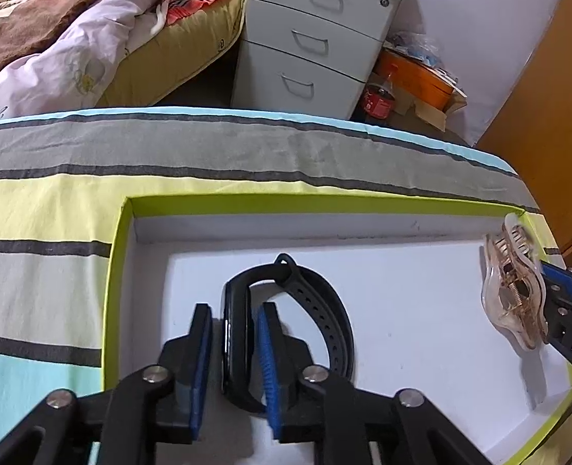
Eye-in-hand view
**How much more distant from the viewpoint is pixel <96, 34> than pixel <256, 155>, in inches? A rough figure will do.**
6

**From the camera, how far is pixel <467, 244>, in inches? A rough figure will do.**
8

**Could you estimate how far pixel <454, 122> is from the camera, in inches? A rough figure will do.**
49

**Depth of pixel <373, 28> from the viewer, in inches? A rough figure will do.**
27

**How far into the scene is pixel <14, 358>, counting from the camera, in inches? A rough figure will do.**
4

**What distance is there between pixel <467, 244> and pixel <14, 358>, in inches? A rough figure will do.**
11

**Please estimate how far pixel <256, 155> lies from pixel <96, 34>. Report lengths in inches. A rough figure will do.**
15

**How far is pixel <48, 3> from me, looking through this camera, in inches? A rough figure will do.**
16

